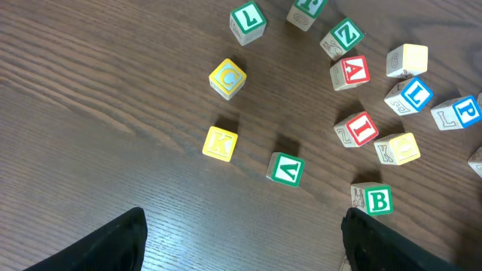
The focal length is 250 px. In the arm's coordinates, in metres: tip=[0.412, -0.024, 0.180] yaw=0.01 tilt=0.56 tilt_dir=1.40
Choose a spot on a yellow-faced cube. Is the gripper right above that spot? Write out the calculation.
Yellow-faced cube: pixel (221, 139)
Going straight down, the gripper lands at: (224, 179)
Gap right in the picture ≈ -0.004 m
Gap up in the picture ≈ 0.044 m
Picture right, in the arm's axes = (cos(yaw), sin(yaw)) = (cos(0.01), sin(0.01)) = (1.000, 0.010)
Picture up, in the arm's axes = (-sin(yaw), cos(yaw)) = (-0.010, 1.000)
Move = gap right * picture right + gap up * picture up = -0.004 * (1.000, 0.010) + 0.044 * (-0.010, 1.000) = (-0.004, 0.044) m
New position = tip + move = (0.412, -0.024) + (-0.004, 0.044) = (0.408, 0.020) m
Length of the move = sqrt((-0.004)^2 + 0.044^2) = 0.044 m
Lined up (within 0.02 m)? 0.044 >= 0.02, so no
